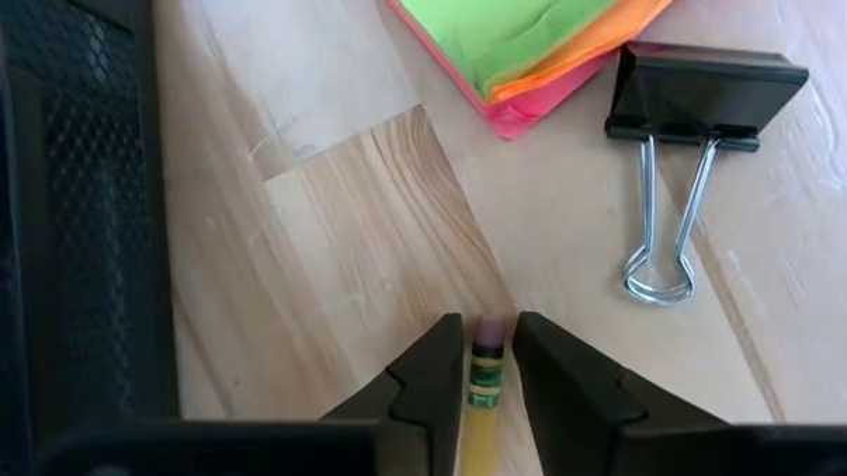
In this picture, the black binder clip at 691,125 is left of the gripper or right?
right

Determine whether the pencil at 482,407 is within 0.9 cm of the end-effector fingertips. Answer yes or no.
No

